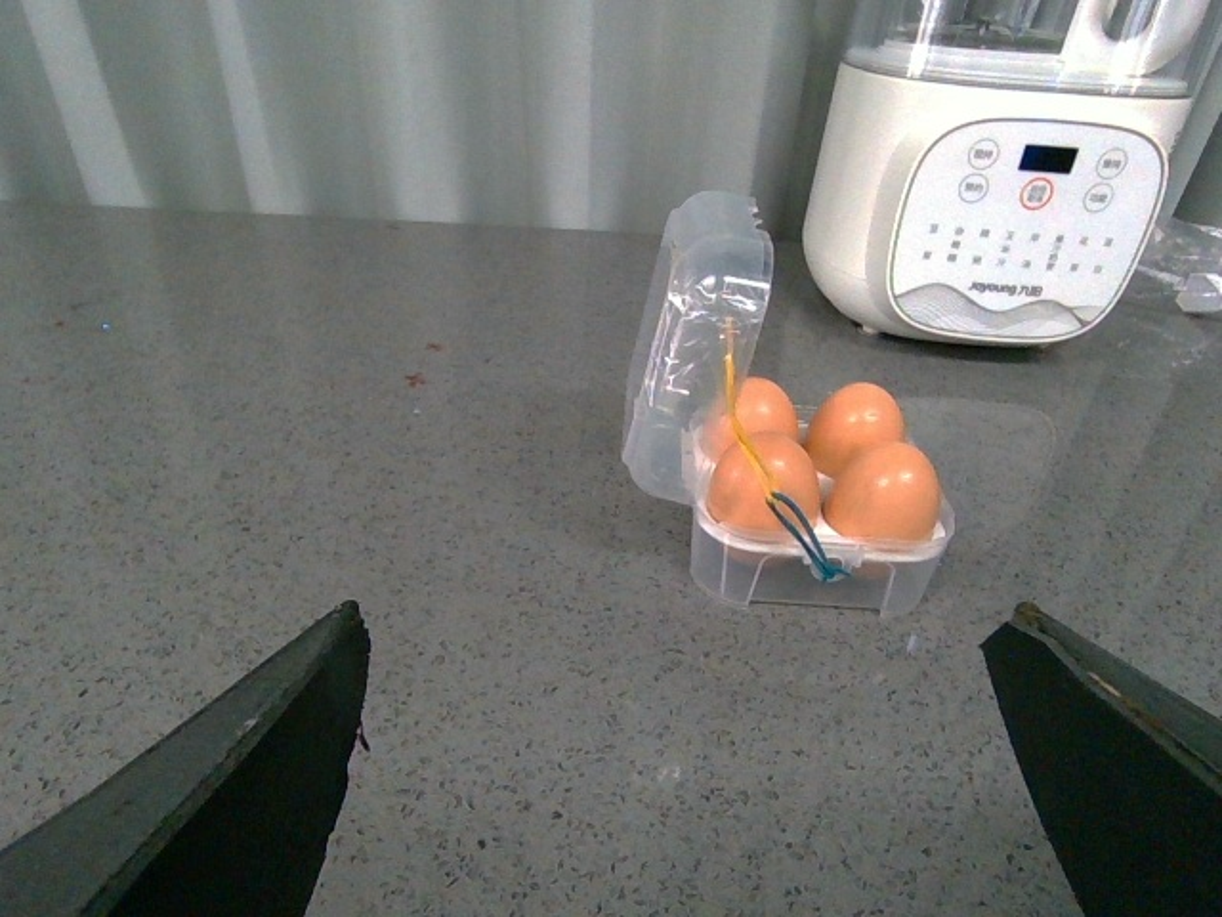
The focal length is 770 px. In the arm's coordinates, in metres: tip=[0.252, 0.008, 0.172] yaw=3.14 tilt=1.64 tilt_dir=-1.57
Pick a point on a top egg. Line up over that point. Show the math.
Top egg: pixel (860, 419)
Where the gripper would land: below the image
Gap right in the image ≈ 0.097 m
Gap up in the image ≈ 0.212 m
Image right, in the arm's axes = (cos(yaw), sin(yaw)) = (cos(3.14), sin(3.14)) = (-1.000, 0.002)
Image up, in the arm's axes = (-sin(yaw), cos(yaw)) = (-0.002, -1.000)
Move = gap right · image right + gap up · image up = 0.097 · (-1.000, 0.002) + 0.212 · (-0.002, -1.000) = (-0.097, -0.212) m
Goal = tip + move = (0.252, 0.008) + (-0.097, -0.212) = (0.155, -0.204) m
Length of the move = √((-0.097)² + (-0.212)²) = 0.233 m
Lined up to begin with (within 0.02 m)? 0.233 ≥ 0.02, so no
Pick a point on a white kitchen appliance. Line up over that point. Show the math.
White kitchen appliance: pixel (999, 134)
Where the gripper would land: below the image
Gap right in the image ≈ 0.210 m
Gap up in the image ≈ 0.383 m
Image right, in the arm's axes = (cos(yaw), sin(yaw)) = (cos(3.14), sin(3.14)) = (-1.000, 0.002)
Image up, in the arm's axes = (-sin(yaw), cos(yaw)) = (-0.002, -1.000)
Move = gap right · image right + gap up · image up = 0.210 · (-1.000, 0.002) + 0.383 · (-0.002, -1.000) = (-0.211, -0.383) m
Goal = tip + move = (0.252, 0.008) + (-0.211, -0.383) = (0.041, -0.375) m
Length of the move = √((-0.211)² + (-0.383)²) = 0.437 m
Lined up to begin with (within 0.02 m)? 0.437 ≥ 0.02, so no
